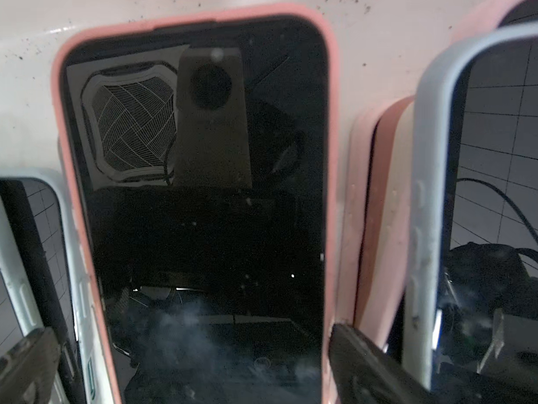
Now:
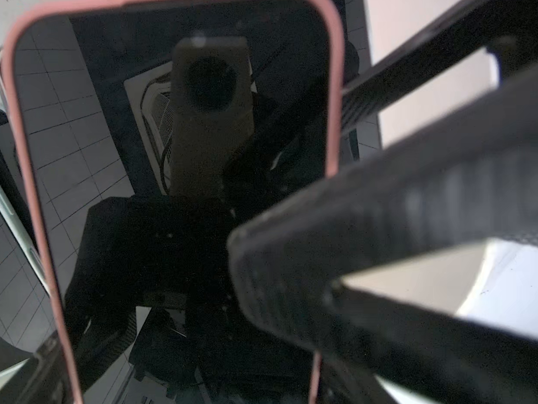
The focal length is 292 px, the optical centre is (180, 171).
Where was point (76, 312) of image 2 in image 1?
moved
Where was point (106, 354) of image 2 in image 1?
moved
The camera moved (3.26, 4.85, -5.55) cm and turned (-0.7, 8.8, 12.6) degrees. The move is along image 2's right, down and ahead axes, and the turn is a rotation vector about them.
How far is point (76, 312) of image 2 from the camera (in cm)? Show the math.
Same point in image 1: it moved, so can't triangulate
Depth ≈ 8.4 cm
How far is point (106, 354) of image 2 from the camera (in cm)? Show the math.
Same point in image 1: it moved, so can't triangulate
Depth ≈ 8.7 cm
